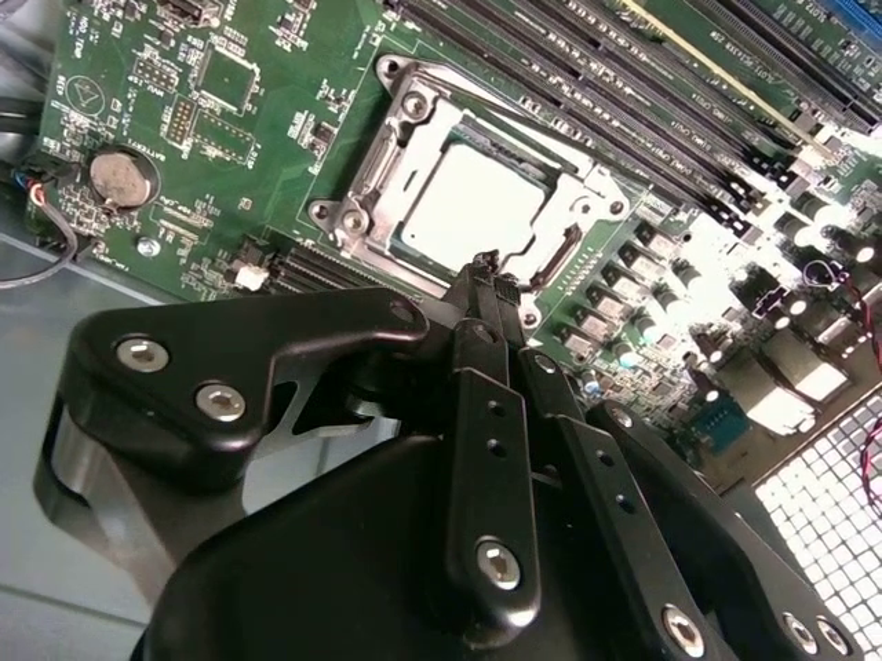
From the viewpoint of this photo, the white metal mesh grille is 206 millimeters away.
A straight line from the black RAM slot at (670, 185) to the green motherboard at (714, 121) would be 24 millimeters long.
